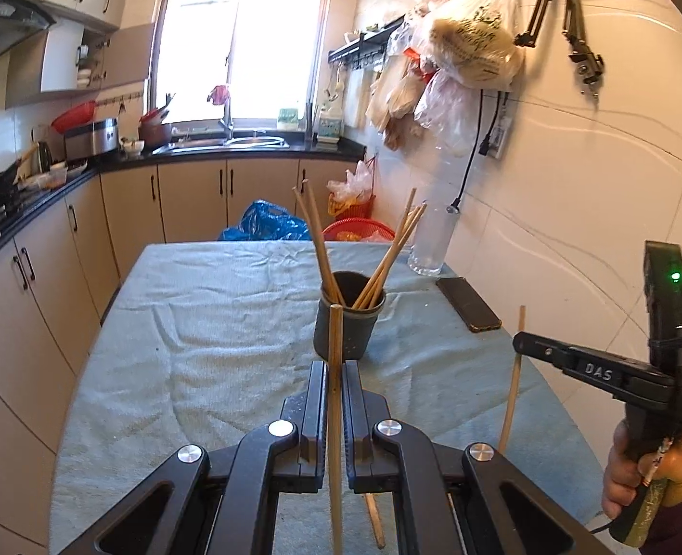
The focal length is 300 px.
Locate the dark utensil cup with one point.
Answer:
(347, 325)

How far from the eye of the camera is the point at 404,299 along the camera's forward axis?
542 mm

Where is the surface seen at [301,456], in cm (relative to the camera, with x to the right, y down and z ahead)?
(-1.1, 4.9, 7.0)

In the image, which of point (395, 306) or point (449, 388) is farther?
point (395, 306)

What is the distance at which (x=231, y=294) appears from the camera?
47.7 centimetres

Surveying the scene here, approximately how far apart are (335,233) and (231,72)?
1.473 meters

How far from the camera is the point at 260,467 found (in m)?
0.060

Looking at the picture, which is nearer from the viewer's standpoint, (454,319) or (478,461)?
(478,461)

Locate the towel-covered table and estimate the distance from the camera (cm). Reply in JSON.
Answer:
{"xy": [203, 319], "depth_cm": 41.5}

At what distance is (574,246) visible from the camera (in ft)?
1.511

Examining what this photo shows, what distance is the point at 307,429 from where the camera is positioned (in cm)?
7.8

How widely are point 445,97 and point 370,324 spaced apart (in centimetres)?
69.0

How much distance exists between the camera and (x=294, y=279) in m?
0.544

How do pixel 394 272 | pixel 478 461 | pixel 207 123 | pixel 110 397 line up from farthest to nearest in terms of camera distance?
pixel 207 123
pixel 394 272
pixel 110 397
pixel 478 461

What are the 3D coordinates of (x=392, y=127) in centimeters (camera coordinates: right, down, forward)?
(20.6, -59.5, 105.9)

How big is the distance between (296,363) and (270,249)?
1.054 ft

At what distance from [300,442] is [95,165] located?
5.604 ft

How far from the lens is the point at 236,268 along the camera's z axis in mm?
548

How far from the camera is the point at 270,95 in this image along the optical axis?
170.6 cm
